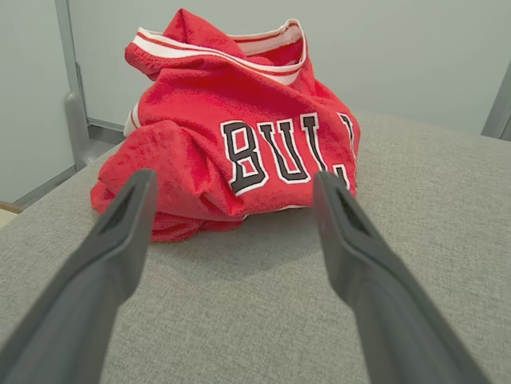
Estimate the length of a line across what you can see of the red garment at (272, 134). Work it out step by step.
Real size ≈ 17.1 cm
Opposite edges: (127, 121), (358, 143)
Apparent size = √((358 - 127)² + (143 - 121)²) = 232 px
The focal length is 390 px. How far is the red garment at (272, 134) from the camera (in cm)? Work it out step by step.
Distance from the camera = focal length · real size / apparent size = 390 · 17.1 / 232 = 28.7 cm
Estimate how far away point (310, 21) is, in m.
0.779
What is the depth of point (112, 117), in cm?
107.9
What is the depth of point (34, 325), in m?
0.062
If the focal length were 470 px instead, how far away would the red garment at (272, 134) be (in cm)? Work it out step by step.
Distance from the camera = focal length · real size / apparent size = 470 · 17.1 / 232 = 34.6 cm
